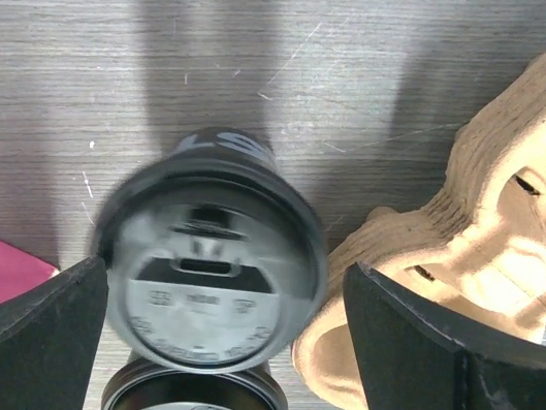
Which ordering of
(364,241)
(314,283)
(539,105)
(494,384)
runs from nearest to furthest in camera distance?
(494,384)
(314,283)
(539,105)
(364,241)

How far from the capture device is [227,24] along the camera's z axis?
211mm

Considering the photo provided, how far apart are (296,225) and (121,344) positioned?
228 millimetres

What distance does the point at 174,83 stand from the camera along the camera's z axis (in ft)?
0.728

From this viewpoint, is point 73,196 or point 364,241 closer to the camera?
point 364,241

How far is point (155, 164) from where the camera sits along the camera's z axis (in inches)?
5.32

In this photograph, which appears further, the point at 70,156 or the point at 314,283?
the point at 70,156

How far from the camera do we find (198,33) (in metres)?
0.211

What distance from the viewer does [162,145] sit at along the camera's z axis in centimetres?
23.7

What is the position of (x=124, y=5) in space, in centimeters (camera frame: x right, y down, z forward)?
(-6.9, -9.3, 20.3)

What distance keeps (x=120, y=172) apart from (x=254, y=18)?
0.108 metres

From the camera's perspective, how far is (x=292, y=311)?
14.8 centimetres

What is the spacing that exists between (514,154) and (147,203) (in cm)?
13.4

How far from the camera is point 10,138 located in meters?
0.228

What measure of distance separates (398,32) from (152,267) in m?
0.163

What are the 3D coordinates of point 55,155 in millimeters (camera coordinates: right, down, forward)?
(-120, -27, 235)

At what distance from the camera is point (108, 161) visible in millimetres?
239

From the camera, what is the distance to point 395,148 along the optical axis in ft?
0.814

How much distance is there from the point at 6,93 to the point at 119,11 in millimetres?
74

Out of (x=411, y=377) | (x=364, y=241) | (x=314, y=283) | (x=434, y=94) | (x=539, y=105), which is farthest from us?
(x=434, y=94)

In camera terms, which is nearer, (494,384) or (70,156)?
(494,384)

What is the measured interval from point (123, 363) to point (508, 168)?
274mm

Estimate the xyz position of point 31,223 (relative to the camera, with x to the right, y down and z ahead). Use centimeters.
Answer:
(-14.5, 1.1, 25.5)
